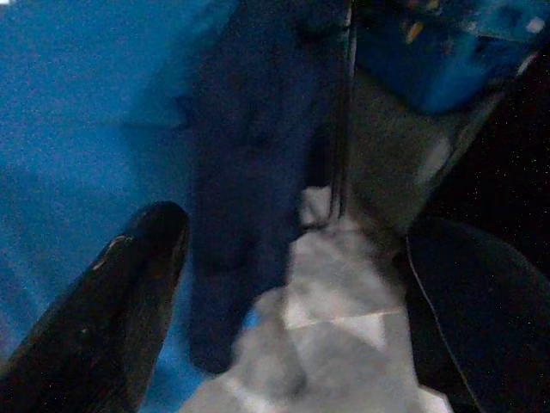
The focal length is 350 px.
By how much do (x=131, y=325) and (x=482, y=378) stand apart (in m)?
0.07

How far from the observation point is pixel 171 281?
0.09 m

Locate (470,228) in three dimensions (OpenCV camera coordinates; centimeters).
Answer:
(4.8, 0.5, 8.7)

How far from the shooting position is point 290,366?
781 mm

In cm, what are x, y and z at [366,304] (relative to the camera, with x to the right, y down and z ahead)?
(24.1, 26.5, 94.1)

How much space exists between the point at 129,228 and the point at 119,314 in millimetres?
25

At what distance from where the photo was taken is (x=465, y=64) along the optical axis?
2.422 feet

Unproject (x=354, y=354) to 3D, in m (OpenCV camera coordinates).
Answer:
(0.184, 0.355, 0.828)

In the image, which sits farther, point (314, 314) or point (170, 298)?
point (314, 314)

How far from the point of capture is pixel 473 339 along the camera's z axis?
75 millimetres

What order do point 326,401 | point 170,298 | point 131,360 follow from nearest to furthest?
point 131,360
point 170,298
point 326,401

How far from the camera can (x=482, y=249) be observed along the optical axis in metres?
0.08

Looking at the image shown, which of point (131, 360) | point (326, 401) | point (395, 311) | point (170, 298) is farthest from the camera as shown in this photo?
point (395, 311)

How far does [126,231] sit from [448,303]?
7.8 cm

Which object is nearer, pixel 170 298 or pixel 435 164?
pixel 170 298

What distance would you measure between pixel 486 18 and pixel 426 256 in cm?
76.7

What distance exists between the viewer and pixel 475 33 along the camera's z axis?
2.248 feet

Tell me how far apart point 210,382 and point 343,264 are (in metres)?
0.49

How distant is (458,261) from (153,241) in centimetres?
7.0

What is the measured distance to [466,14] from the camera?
67.3cm

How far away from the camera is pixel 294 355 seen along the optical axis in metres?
0.80

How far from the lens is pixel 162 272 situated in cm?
7.7

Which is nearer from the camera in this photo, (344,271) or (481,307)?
(481,307)
